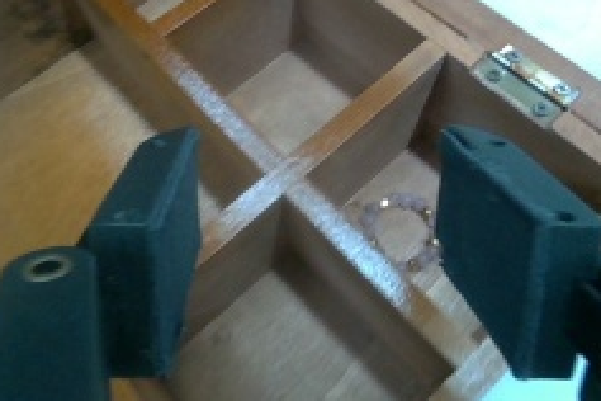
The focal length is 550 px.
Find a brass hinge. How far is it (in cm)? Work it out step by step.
Pixel: (533, 90)
Opposite edges: (485, 58), (566, 111)
Apparent size = sqrt((566 - 485)^2 + (111 - 58)^2) = 97 px
True size: about 2.5 cm
Depth = focal length * true size / apparent size = 550 * 2.5 / 97 = 14.2 cm
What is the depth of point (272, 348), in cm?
16.9
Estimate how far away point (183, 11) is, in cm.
17.4
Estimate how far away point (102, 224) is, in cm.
7.1
